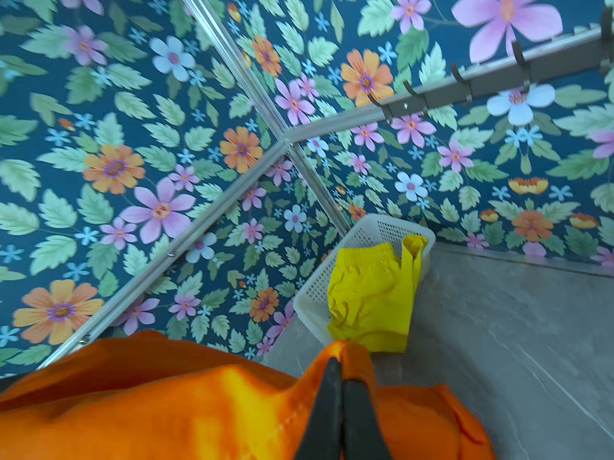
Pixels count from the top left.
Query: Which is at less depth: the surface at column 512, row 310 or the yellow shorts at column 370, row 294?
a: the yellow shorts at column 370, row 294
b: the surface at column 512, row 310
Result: b
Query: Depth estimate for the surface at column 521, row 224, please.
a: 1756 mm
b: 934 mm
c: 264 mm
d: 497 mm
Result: d
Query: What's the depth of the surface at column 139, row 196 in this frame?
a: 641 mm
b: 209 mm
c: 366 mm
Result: a
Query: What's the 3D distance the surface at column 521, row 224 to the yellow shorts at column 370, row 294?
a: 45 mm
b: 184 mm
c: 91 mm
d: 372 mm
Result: d
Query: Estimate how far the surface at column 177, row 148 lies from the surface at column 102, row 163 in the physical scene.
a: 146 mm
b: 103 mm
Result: a
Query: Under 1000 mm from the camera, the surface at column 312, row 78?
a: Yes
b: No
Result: a
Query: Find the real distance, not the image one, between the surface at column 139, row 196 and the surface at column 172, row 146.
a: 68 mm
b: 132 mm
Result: b
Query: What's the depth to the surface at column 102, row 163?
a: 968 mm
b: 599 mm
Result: b
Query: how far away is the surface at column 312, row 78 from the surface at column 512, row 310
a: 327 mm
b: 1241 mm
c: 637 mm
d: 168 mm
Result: c
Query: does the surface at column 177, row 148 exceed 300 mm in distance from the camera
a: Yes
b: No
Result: a
